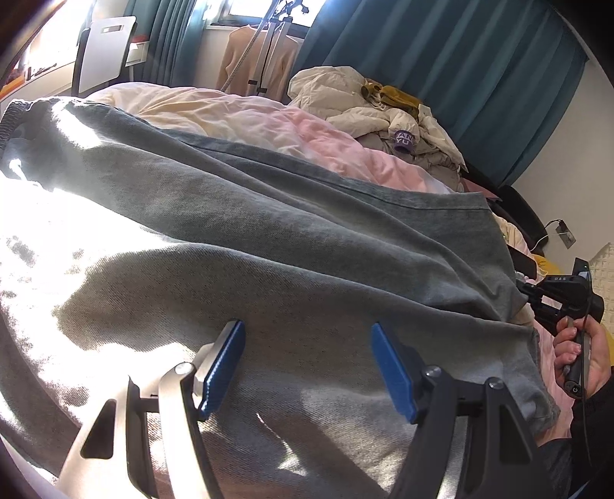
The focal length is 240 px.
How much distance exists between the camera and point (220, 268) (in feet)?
0.37

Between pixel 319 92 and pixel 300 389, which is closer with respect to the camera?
pixel 300 389

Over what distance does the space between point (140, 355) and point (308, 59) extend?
140.1cm

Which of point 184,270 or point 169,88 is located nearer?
point 184,270

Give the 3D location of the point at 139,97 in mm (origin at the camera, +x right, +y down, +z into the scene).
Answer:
(-310, -306, 272)

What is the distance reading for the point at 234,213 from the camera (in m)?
0.16

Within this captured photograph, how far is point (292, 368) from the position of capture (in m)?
0.12

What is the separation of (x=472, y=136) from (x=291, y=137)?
1.46 metres

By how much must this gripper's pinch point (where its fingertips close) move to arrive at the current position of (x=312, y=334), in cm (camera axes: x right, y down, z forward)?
(0.4, 0.7, 0.1)

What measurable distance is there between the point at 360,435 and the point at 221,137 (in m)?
0.36

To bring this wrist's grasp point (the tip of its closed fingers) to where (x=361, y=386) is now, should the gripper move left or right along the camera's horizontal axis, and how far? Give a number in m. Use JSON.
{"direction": "right", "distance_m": 0.034}

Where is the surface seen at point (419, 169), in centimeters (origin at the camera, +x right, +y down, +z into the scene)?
(23.9, -19.5, 42.9)

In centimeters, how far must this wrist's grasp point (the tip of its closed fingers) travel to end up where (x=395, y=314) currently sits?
7.0

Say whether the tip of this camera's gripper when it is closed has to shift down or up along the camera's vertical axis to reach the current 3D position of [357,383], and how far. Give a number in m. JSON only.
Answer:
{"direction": "down", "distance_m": 0.039}

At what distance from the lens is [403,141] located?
75.1 cm

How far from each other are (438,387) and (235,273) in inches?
4.07

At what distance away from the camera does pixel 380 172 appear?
0.37 meters

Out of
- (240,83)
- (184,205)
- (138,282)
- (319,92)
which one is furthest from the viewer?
(240,83)

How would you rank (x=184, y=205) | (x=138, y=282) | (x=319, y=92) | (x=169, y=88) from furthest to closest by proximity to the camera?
1. (x=319, y=92)
2. (x=169, y=88)
3. (x=184, y=205)
4. (x=138, y=282)

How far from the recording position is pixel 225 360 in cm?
8.5

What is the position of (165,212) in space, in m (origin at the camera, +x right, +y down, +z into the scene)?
(-0.105, -0.037, 0.151)

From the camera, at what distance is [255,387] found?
4.08 inches

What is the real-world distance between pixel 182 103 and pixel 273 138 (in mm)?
184

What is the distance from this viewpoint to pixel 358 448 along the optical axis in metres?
0.10

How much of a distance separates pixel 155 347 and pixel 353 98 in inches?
41.82

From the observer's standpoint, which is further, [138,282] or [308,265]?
[308,265]

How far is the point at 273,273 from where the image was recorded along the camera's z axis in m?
0.12
